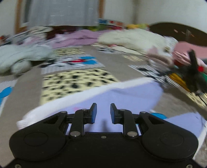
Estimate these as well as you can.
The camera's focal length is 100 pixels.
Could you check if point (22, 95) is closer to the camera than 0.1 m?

No.

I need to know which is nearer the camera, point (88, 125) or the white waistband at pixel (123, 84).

Point (88, 125).

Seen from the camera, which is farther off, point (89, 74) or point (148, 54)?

Point (148, 54).

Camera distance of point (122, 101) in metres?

0.291 m.

